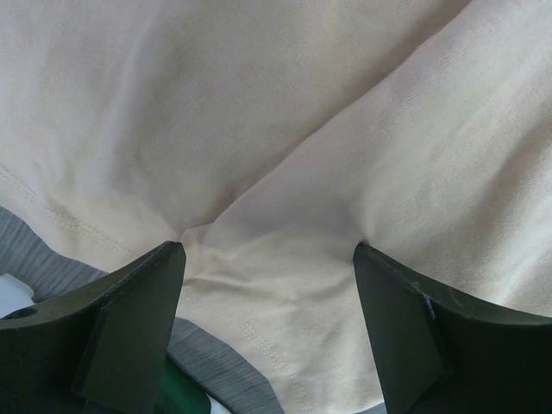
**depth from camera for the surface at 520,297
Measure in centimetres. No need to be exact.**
14 cm

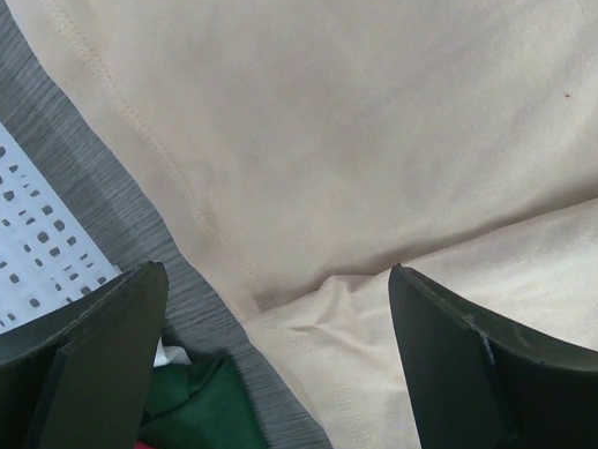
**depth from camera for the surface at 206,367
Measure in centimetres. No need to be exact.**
25 cm

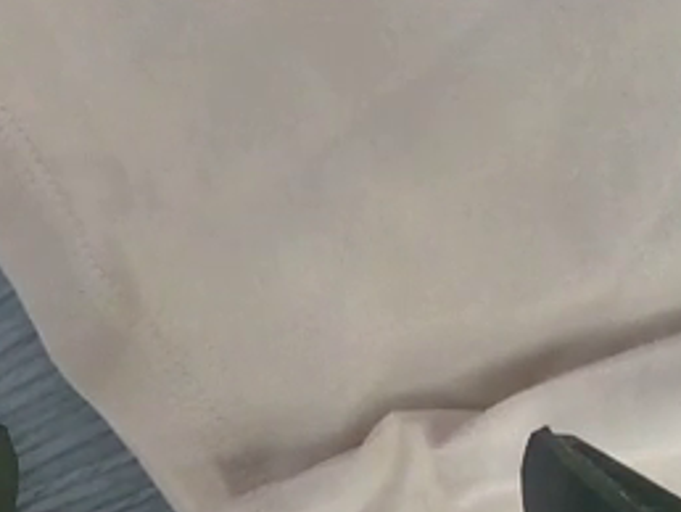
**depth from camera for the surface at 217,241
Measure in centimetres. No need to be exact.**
21 cm

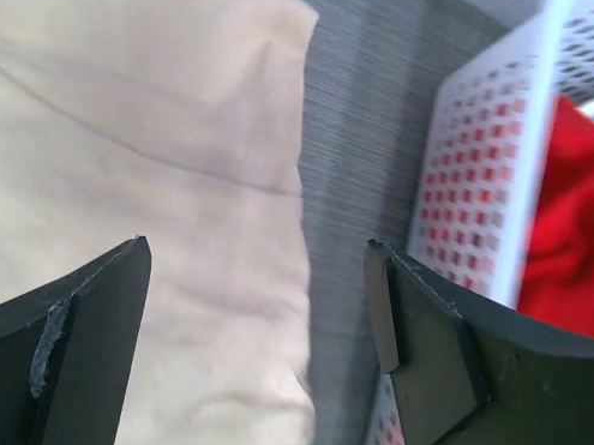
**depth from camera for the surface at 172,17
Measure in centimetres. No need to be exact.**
22 cm

